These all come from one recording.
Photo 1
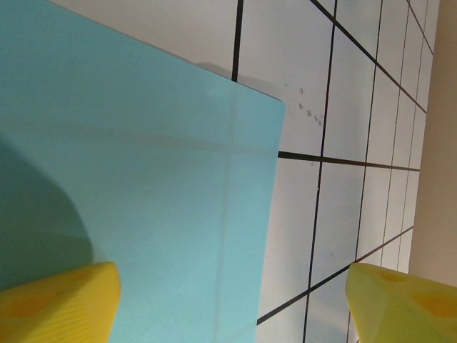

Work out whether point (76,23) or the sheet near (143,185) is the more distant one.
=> sheet near (143,185)
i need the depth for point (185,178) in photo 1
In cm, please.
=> 11.8
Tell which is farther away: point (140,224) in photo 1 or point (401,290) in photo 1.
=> point (140,224) in photo 1
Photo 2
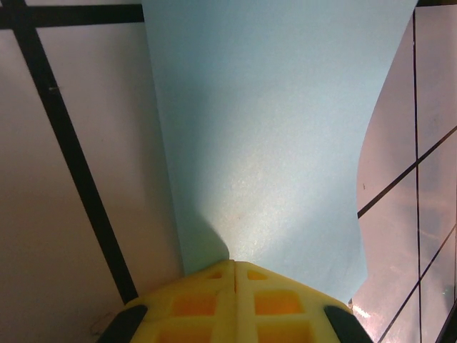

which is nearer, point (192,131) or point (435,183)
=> point (192,131)
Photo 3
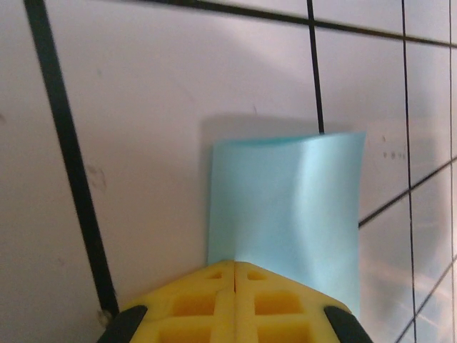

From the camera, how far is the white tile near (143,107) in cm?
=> 7.5
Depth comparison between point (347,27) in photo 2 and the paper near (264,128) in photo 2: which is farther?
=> point (347,27) in photo 2
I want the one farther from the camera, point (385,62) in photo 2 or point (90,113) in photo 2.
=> point (385,62) in photo 2
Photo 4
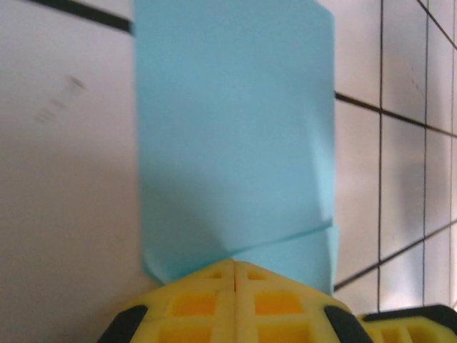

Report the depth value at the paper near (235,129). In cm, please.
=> 9.9
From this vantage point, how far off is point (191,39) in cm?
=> 8.7
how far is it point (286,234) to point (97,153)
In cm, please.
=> 8.2
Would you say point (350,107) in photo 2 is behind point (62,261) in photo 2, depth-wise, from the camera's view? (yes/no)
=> yes
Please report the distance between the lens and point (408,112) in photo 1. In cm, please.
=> 39.4
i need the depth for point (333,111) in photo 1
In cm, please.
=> 21.4
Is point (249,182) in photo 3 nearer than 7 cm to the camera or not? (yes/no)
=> no
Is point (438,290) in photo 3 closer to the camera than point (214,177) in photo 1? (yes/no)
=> no
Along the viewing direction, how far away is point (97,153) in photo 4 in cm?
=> 6.9
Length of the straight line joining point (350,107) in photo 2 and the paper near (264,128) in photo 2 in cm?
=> 5.7
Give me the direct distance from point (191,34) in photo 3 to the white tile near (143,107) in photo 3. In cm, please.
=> 2.7
